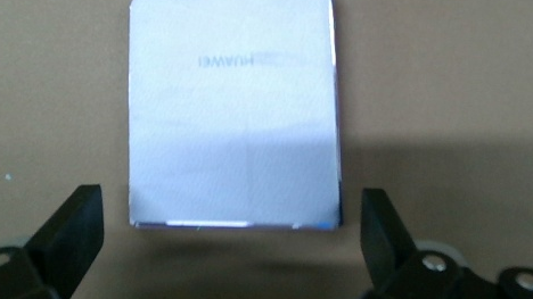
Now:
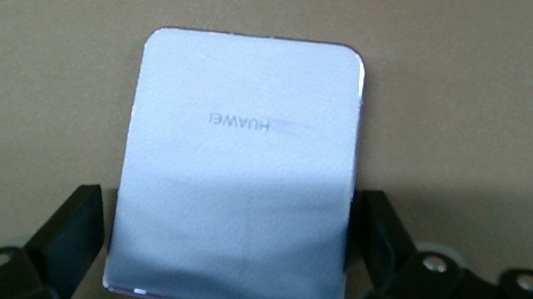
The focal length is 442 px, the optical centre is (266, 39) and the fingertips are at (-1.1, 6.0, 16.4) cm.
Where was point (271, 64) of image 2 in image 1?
[247, 4]
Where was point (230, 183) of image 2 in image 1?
[226, 116]
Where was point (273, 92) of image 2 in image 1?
[253, 29]
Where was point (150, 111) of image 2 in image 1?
[145, 65]
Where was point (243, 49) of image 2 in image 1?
out of view
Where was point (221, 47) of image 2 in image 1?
out of view
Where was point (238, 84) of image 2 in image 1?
[220, 27]
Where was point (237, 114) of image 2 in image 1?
[223, 54]
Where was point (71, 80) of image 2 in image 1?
[70, 42]
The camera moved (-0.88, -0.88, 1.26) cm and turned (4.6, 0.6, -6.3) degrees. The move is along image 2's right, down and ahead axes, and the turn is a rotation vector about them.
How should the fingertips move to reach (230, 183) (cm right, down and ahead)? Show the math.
Match in image 1: (226, 116)
Lens distortion: small
Without the rotation = (226, 116) rotated by (-4.6, -0.6, 6.3) degrees = (210, 148)
Parallax in y = 148 − 183 = -35 px
Pixels from centre = 148 − 39 = 109 px
Depth = (focal length × move down − pixels from centre × move ahead) / parallax = (442 × (-0.88) − 109 × 1.26) / (-35) = (-388.96 − 137.34) / (-35) = -526.3 / (-35) = 15.0 cm
Right of the camera = (x − centre x) × depth / focal length = (230 − 266) × 15.0 / 442 = -1.2 cm
Down from the camera = (y − centre y) × depth / focal length = (183 − 39) × 15.0 / 442 = 4.9 cm
Offset = (right, down, depth) − fingertips = (-1.2, 4.9, 15.0) − (-1.1, 6.0, 16.4) = (-0.1, -1.1, -1.4) cm
If I closed now, would that point be between the fingertips? maybe
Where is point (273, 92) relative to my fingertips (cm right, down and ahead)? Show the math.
Match in image 1: (253, 29)
Lens distortion: small
Without the rotation = (253, 29) rotated by (-4.6, -0.6, 6.3) degrees = (248, 63)
Parallax in y = 63 − 92 = -29 px
Pixels from centre = 63 − 39 = 24 px
Depth = (focal length × move down − pixels from centre × move ahead) / parallax = (442 × (-0.88) − 24 × 1.26) / (-29) = (-388.96 − 30.24) / (-29) = -419.2 / (-29) = 14.5 cm
Right of the camera = (x − centre x) × depth / focal length = (273 − 266) × 14.5 / 442 = 0.2 cm
Down from the camera = (y − centre y) × depth / focal length = (92 − 39) × 14.5 / 442 = 1.7 cm
Offset = (right, down, depth) − fingertips = (0.2, 1.7, 14.5) − (-1.1, 6.0, 16.4) = (1.3, -4.3, -1.9) cm
If I closed now, would that point be between the fingertips? no
